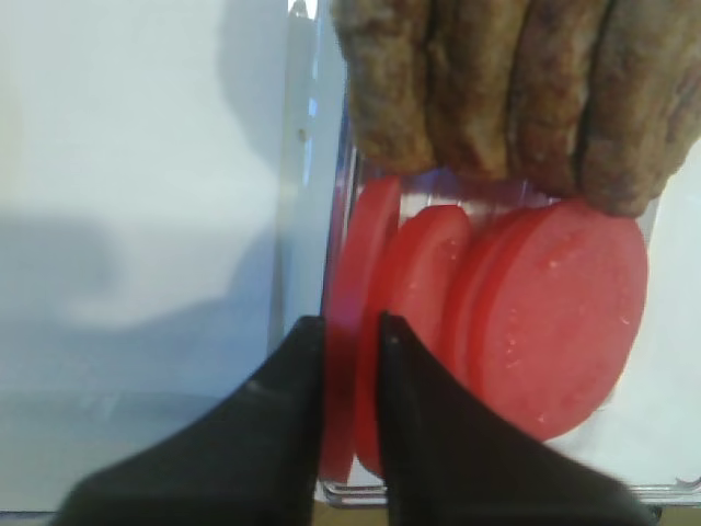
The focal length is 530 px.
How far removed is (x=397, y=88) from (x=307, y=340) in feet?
0.178

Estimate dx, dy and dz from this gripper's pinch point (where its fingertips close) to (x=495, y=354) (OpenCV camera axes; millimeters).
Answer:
(43, 7, 36)

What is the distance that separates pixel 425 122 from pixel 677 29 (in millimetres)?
55

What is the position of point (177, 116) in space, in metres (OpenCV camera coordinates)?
(-0.054, -0.040, 0.164)

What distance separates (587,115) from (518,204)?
0.059 meters

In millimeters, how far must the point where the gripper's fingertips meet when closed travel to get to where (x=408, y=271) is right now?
25

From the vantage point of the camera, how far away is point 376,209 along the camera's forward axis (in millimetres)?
127

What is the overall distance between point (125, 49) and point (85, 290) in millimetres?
75

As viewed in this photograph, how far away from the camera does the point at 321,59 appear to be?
16.7 cm

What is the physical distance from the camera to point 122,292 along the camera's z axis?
0.172 meters

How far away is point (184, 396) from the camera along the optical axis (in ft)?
0.597

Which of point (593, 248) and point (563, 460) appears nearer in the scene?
point (563, 460)

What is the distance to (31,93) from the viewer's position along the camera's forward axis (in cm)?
15.6

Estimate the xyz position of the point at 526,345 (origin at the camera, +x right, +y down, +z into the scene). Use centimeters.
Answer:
(5.4, 3.1, 16.6)

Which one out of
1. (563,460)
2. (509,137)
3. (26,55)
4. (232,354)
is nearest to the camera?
(563,460)

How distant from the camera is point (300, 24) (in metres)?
0.164

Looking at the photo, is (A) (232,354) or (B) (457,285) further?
(A) (232,354)

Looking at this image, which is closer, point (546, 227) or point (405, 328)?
point (405, 328)

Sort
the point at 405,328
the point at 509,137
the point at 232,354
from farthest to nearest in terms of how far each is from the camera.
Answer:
the point at 232,354, the point at 509,137, the point at 405,328

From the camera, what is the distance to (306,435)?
86mm

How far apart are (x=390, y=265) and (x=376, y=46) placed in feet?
0.168

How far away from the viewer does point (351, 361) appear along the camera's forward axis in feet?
0.383

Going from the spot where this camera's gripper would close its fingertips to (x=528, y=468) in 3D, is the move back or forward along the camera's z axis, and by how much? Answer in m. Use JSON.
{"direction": "back", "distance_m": 0.063}

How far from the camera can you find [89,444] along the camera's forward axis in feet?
0.587

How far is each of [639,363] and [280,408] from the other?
190mm

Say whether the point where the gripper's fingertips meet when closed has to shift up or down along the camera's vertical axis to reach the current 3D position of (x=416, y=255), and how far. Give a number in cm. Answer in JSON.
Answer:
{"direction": "up", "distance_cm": 2.3}

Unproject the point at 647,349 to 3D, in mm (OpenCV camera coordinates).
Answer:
(119, 41, 217)
